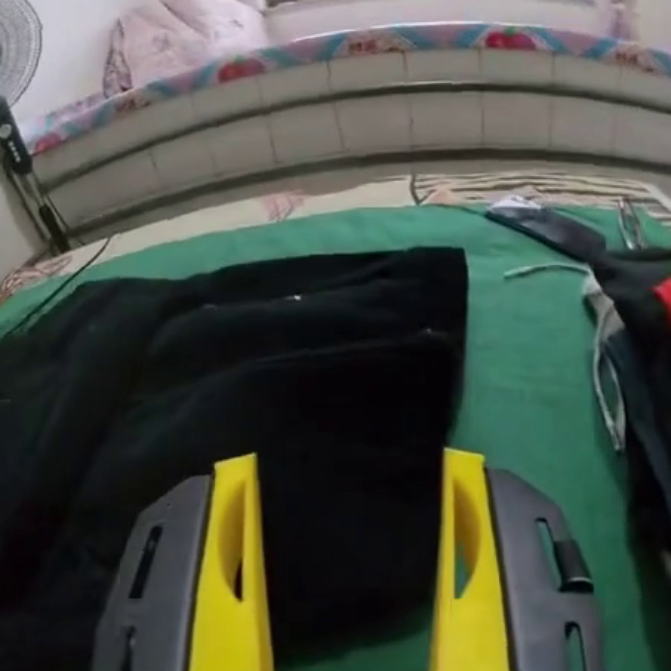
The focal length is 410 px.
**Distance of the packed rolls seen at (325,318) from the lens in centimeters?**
Not in this picture.

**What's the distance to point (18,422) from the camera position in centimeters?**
48.0

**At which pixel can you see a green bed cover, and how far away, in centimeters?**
(536,396), 38.9 centimeters

